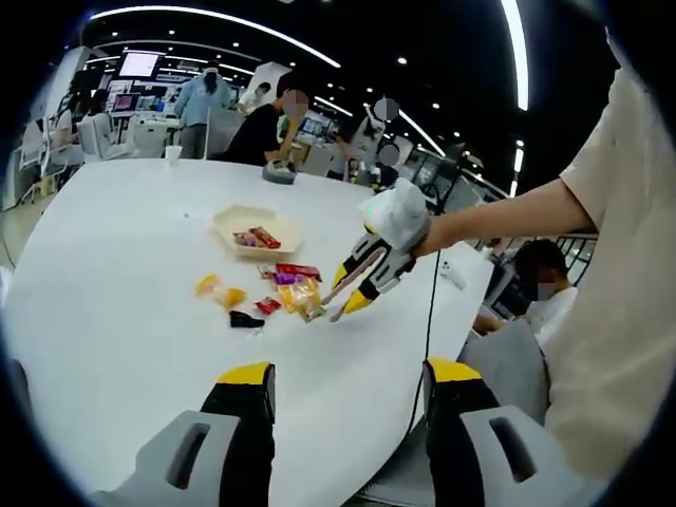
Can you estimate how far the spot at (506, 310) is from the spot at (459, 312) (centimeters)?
270 centimeters
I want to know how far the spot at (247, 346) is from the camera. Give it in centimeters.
26 centimeters
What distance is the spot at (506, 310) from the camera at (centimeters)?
245 centimeters
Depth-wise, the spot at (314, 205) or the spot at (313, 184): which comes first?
The spot at (314, 205)
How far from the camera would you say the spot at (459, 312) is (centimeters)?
59 centimeters
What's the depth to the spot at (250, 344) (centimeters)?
26 centimeters
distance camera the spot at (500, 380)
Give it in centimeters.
29 centimeters
